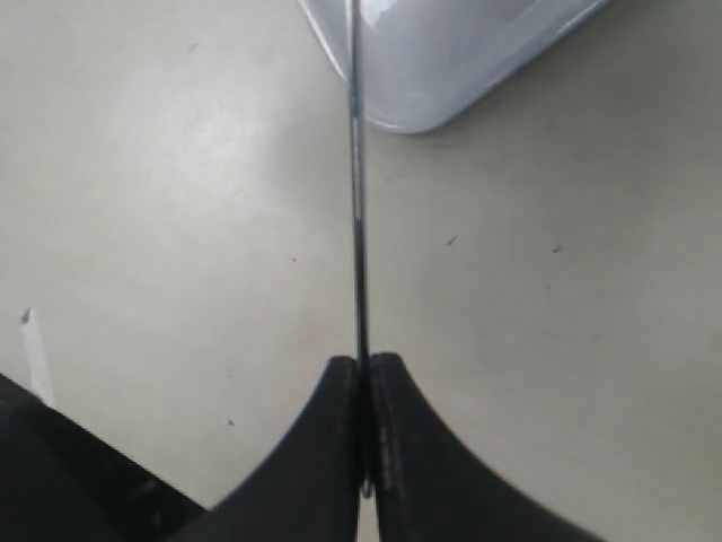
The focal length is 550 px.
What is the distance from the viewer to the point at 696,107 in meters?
0.176

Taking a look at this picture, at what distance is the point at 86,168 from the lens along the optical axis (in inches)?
13.31

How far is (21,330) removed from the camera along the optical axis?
37.6 cm

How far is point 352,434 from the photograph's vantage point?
0.284 ft

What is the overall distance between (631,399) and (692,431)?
19 millimetres

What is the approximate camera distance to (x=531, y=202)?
0.664 feet

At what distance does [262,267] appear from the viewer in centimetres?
26.8

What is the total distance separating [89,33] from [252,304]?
0.657 feet

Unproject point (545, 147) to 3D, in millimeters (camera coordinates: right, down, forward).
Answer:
(67, -36, 200)

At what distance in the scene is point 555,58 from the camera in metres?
0.198

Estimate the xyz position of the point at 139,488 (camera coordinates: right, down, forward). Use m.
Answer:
(-0.142, 0.155, 0.363)

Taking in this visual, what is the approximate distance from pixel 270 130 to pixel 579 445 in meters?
0.186

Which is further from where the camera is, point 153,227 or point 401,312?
point 153,227

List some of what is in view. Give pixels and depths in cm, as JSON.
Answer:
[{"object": "rod", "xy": [357, 203], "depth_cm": 23.9}]

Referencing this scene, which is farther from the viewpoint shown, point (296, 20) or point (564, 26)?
point (296, 20)

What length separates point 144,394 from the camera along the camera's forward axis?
0.312m

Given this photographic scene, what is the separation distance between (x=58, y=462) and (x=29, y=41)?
27.4 centimetres

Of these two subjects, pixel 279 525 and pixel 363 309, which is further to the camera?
pixel 363 309
